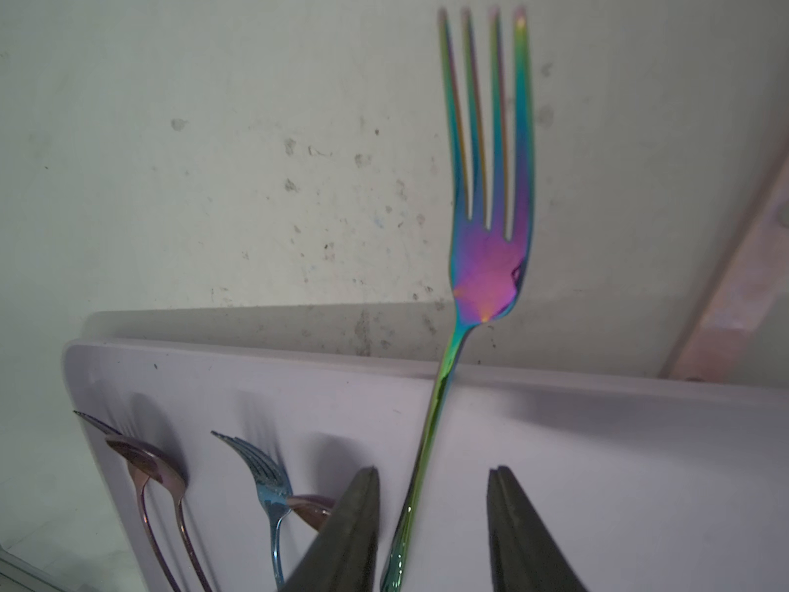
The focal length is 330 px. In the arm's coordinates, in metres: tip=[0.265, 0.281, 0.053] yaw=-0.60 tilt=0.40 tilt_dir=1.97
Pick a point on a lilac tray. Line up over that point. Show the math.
Lilac tray: pixel (690, 460)
Where the gripper would land: (467, 423)
Offset right in the picture ≈ 0.069 m
Offset up in the picture ≈ 0.004 m
Picture right, in the arm's axes = (cos(yaw), sin(yaw)) = (cos(-0.60), sin(-0.60)) = (0.825, -0.565)
Picture up, in the arm's axes = (-sin(yaw), cos(yaw)) = (0.565, 0.825)
Move = offset right × picture right + offset up × picture up = 0.069 × (0.825, -0.565) + 0.004 × (0.565, 0.825) = (0.059, -0.036) m
New position = tip + move = (0.265, 0.281) + (0.059, -0.036) = (0.324, 0.245) m
Length of the move = √(0.059² + (-0.036)²) = 0.069 m
Lined up before moving (within 0.02 m)? 0.069 ≥ 0.02, so no
